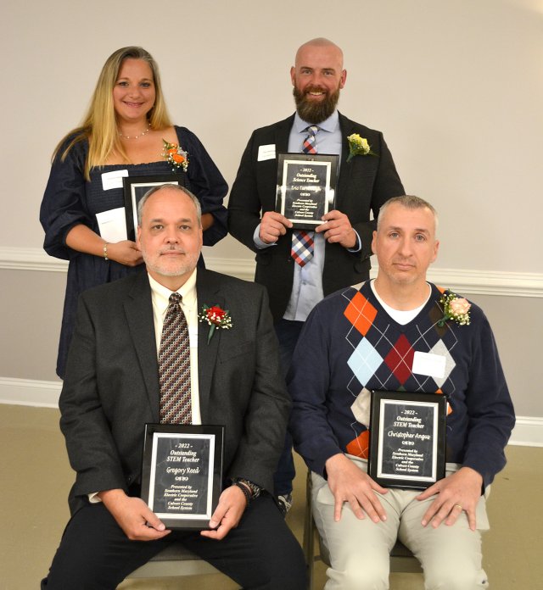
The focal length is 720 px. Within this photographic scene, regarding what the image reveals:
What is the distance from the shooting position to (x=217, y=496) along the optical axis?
242 cm

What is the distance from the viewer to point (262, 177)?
3.63 metres

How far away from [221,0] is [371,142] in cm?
189

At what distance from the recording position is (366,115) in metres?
4.76

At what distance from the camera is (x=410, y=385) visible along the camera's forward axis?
2.69 m

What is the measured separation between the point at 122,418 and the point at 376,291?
1078 mm

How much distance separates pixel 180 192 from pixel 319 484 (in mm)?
1232

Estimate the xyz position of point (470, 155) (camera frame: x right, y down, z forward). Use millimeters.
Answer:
(1307, -917, 4730)

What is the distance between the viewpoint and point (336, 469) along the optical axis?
8.50 ft

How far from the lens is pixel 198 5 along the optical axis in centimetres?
482

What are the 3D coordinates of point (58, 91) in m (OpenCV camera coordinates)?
(-1.51, -1.43, 5.09)

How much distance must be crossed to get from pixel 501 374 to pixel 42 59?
391 cm

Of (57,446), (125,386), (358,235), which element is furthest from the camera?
(57,446)

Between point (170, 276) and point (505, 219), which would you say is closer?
point (170, 276)

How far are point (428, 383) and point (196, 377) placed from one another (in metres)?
0.86

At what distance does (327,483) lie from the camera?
8.77ft

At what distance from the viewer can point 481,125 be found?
15.4 feet

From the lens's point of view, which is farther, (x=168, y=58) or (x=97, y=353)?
(x=168, y=58)

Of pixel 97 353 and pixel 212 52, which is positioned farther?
pixel 212 52

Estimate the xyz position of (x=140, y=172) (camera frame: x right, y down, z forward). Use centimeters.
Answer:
(-61, -57, 333)

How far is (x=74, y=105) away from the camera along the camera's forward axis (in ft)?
16.7

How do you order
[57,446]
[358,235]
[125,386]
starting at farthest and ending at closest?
1. [57,446]
2. [358,235]
3. [125,386]

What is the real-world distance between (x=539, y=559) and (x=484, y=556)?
27 centimetres
